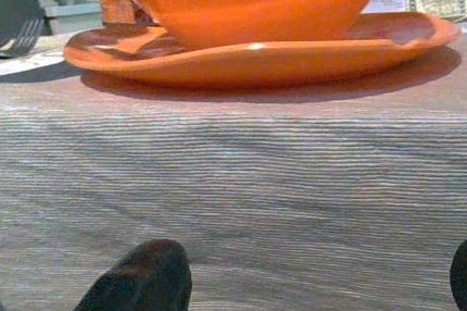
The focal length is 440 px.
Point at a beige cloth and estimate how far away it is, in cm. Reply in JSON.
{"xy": [323, 203], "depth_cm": 16.3}
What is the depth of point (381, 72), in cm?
20.0
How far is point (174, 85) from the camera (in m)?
0.187
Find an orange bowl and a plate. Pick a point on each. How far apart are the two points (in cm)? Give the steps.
Orange bowl: pixel (211, 2), depth ≈ 20.0 cm
Plate: pixel (375, 52), depth ≈ 16.3 cm
Offset across the image ≈ 7.7 cm
Depth offset = 20.0 − 16.3 = 3.7 cm
Straight-line distance = √(offset across the image² + depth offset²) = √(7.7² + 3.7²) = 8.5 cm
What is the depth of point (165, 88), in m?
0.193
